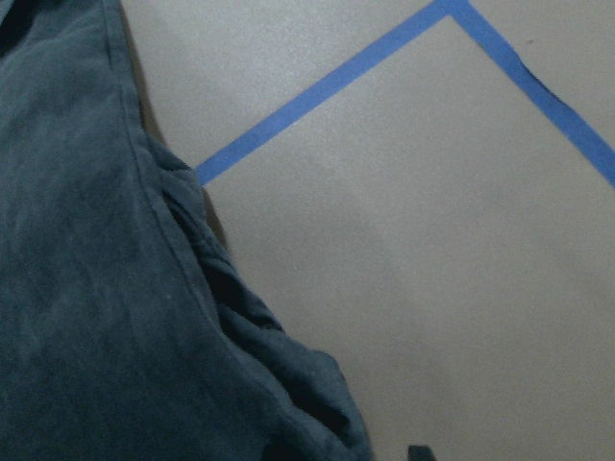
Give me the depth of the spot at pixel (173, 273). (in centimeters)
approx. 16.2 cm

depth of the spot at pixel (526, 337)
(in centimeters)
approx. 16.3 cm

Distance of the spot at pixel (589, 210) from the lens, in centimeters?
approx. 17.0 cm

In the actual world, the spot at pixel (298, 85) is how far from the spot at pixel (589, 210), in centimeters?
approx. 13.2 cm

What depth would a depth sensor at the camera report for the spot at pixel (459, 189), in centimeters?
approx. 18.1 cm

